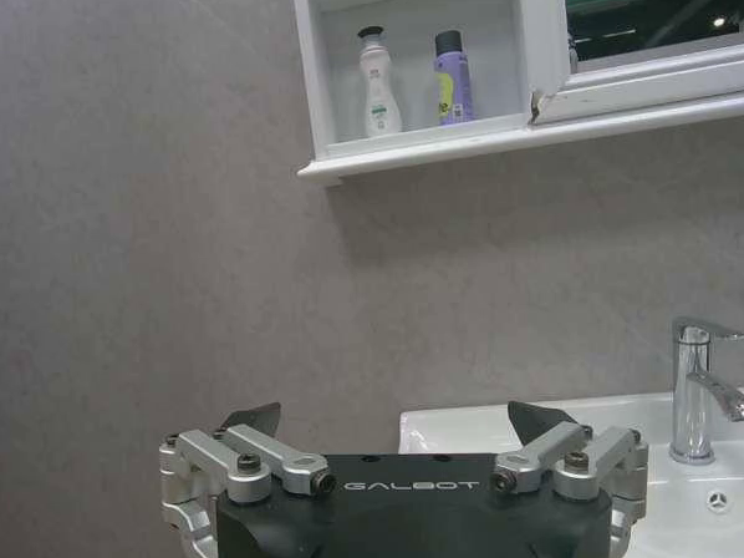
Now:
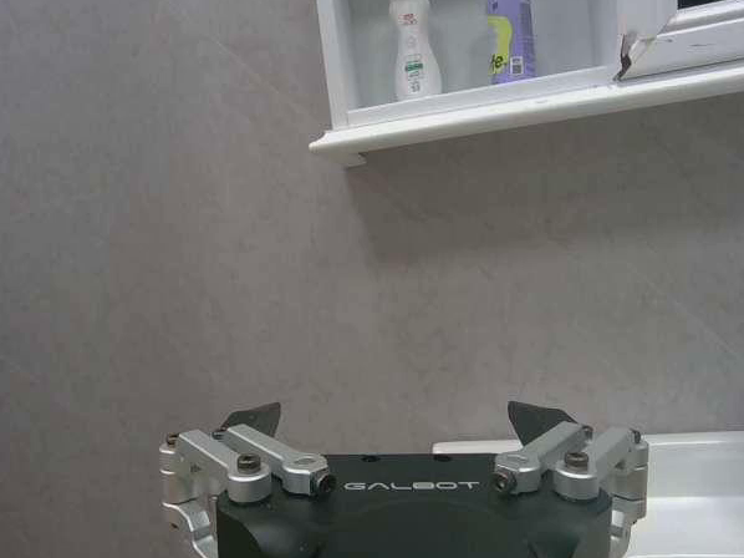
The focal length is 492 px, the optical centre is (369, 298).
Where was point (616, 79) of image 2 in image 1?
[530, 123]
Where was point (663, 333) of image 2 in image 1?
[580, 317]
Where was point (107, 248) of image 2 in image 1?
[124, 255]
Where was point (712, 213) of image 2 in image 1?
[613, 223]
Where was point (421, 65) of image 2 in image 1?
[384, 109]
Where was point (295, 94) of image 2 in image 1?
[284, 127]
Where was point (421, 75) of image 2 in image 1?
[385, 117]
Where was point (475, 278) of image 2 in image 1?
[433, 276]
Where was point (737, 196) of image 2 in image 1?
[631, 209]
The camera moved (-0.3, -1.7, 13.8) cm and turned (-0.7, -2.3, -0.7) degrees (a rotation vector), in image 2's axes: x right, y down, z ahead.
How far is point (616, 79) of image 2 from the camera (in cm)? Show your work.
In image 1: (530, 123)
Lens distortion: small
Corrected for the turn = (530, 123) rotated by (0.7, 2.3, 0.7) degrees = (555, 116)
Disparity in x = 555 − 616 = -61 px
Pixels from centre = 555 − 369 = 186 px
Depth = (focal length × move right − pixels from centre × move ahead) ÷ disparity = (492 × (-0.3) − 186 × 13.8) ÷ (-61) = (-147.6 − 2566.8) ÷ (-61) = -2714.4 ÷ (-61) = 44.5 cm
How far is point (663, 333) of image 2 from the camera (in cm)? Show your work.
In image 1: (580, 317)
Lens distortion: small
Corrected for the turn = (580, 317) rotated by (0.7, 2.3, 0.7) degrees = (603, 314)
Disparity in x = 603 − 663 = -60 px
Pixels from centre = 603 − 369 = 234 px
Depth = (focal length × move right − pixels from centre × move ahead) ÷ disparity = (492 × (-0.3) − 234 × 13.8) ÷ (-60) = (-147.6 − 3229.2) ÷ (-60) = -3376.8 ÷ (-60) = 56.3 cm
